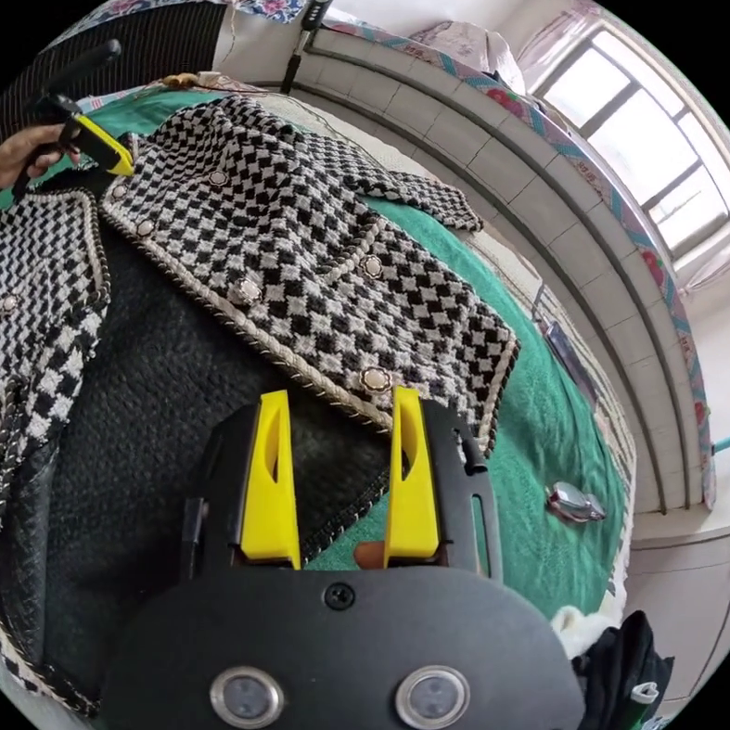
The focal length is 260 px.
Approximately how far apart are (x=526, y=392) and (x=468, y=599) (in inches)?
12.44

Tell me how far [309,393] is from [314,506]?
0.239 ft

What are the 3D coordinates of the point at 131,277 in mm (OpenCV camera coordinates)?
(-182, -77, 151)

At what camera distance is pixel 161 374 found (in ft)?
0.465

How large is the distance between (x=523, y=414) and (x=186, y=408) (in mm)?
343

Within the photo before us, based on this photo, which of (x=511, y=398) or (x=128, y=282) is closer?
(x=128, y=282)

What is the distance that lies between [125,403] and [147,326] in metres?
0.058

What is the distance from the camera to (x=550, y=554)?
231 millimetres

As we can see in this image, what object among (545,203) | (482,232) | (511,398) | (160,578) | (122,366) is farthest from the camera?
(545,203)

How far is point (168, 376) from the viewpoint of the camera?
143 millimetres

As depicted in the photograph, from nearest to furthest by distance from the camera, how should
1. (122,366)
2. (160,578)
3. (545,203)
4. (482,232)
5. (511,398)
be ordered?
(160,578) → (122,366) → (511,398) → (482,232) → (545,203)

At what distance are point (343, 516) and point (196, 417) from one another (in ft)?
0.371

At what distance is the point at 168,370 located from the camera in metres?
0.144

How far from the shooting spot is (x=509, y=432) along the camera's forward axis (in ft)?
0.904

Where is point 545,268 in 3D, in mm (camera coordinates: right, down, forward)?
(789, -442, 965)

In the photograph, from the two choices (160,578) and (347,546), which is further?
(347,546)

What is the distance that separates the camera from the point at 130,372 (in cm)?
13.2

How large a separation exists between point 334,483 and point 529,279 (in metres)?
0.543

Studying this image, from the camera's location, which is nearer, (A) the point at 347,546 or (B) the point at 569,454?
(A) the point at 347,546

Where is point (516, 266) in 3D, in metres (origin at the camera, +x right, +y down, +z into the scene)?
(0.305, -0.205, 0.469)

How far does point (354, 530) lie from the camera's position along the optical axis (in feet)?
0.538

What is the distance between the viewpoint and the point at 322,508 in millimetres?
143

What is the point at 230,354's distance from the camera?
16.4 cm
